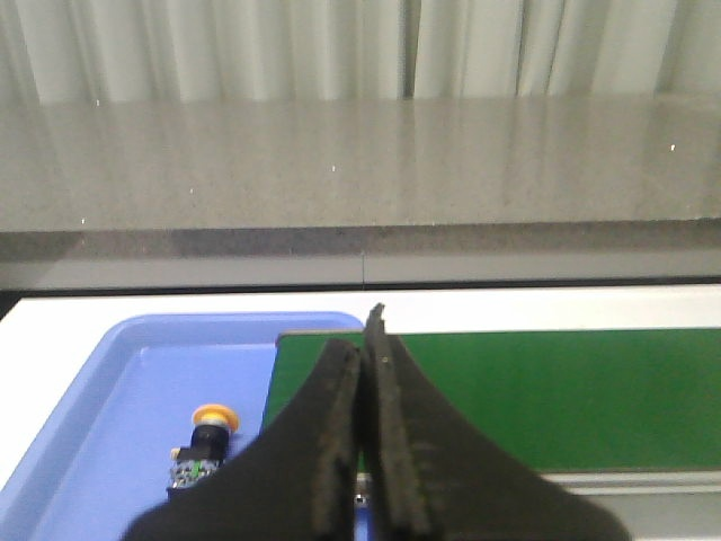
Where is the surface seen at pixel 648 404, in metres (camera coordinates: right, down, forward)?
(0.209, 0.116, 0.406)

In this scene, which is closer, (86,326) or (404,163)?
(86,326)

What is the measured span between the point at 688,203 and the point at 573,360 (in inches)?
12.63

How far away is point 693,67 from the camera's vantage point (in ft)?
3.940

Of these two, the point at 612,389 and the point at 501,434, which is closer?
the point at 501,434

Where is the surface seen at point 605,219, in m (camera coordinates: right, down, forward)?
(0.274, -0.029, 0.624)

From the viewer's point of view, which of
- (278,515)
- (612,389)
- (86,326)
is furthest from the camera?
(86,326)

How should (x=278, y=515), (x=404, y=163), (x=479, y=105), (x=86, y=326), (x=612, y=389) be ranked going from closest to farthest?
(x=278, y=515), (x=612, y=389), (x=86, y=326), (x=404, y=163), (x=479, y=105)

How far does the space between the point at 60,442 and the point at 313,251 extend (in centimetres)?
31.3

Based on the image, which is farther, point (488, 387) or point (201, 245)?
point (201, 245)

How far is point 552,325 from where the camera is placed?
0.608 meters

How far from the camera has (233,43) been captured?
3.789ft

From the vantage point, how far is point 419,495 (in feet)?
0.208

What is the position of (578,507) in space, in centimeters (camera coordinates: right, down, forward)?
(2.4, 2.9, 6.2)

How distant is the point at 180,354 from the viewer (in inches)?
22.58

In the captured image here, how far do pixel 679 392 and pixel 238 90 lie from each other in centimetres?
103.8

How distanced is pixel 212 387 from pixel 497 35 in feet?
3.044

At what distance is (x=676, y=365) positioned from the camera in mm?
442

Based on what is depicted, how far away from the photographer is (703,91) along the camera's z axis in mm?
1144

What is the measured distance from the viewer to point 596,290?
669 millimetres

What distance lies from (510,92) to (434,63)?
17.6 cm

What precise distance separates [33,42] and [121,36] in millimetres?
169

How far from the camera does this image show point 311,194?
712 mm
